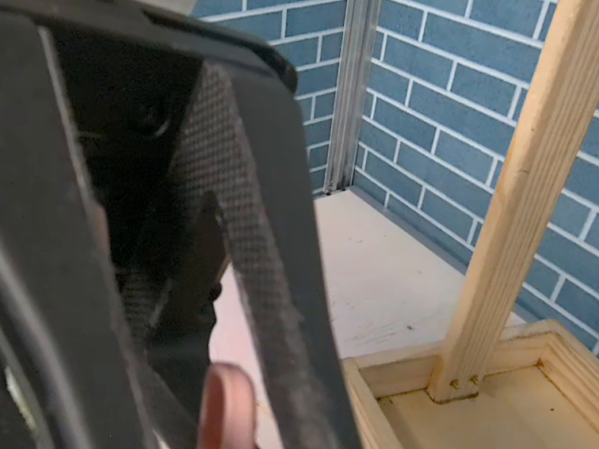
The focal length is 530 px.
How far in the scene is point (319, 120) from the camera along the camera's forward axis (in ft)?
2.771

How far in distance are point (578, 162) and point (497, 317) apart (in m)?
0.211

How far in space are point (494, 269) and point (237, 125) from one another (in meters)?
0.418

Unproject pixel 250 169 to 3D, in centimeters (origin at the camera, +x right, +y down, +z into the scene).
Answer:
(-0.8, -0.7, 8.0)

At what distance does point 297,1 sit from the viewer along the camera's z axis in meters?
0.728

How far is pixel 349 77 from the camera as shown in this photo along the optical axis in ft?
2.683

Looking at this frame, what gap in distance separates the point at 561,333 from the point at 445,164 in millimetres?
254

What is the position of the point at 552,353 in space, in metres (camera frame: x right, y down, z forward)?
(0.241, 0.122, 0.583)

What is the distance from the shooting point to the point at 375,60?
80.8cm

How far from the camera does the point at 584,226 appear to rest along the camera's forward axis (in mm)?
633

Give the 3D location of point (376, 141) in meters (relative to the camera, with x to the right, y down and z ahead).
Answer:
(0.104, -0.110, 0.839)

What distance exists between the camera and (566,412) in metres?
0.561

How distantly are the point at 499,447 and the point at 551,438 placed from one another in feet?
0.165

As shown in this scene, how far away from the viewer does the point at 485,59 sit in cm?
67.8

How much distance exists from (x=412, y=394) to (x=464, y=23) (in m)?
0.403

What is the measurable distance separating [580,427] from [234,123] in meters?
0.569

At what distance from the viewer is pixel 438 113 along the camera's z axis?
744 mm

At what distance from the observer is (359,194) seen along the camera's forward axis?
883 millimetres
